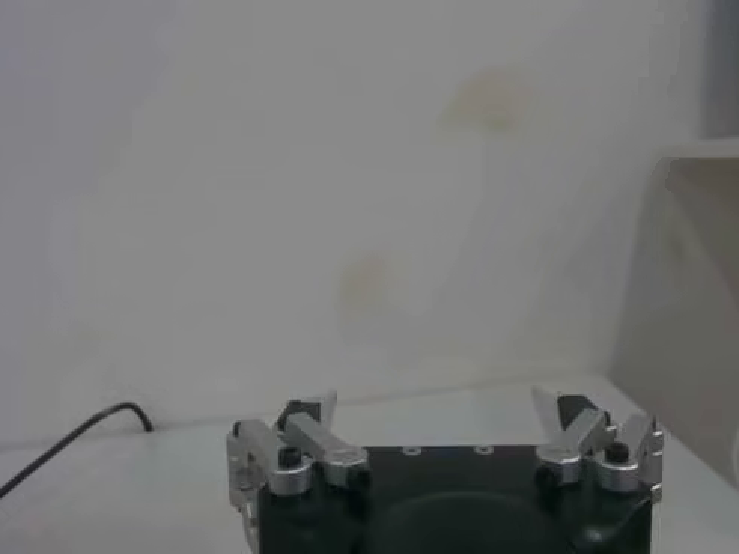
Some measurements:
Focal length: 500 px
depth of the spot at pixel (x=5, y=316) Approximately 53.2 cm
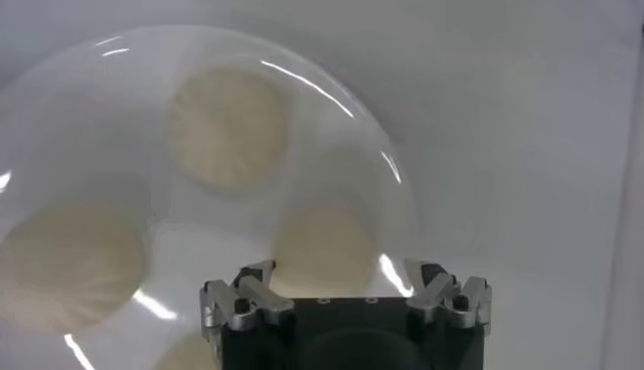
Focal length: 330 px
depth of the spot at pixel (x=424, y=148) Approximately 27.9 cm
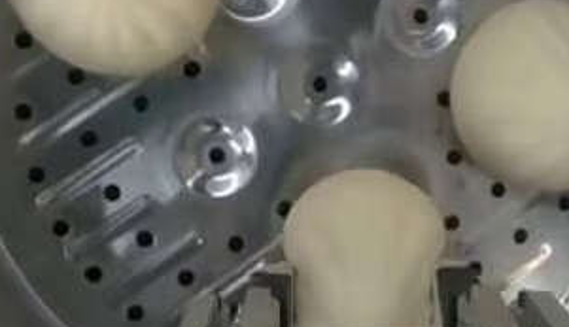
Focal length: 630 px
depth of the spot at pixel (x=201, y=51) Approximately 25.4 cm
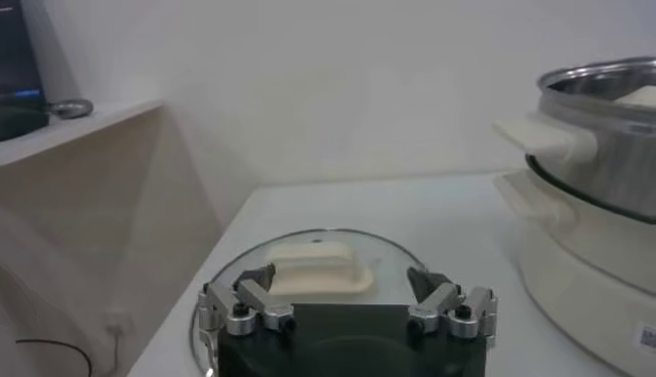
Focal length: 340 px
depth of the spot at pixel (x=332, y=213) Approximately 57.2 cm
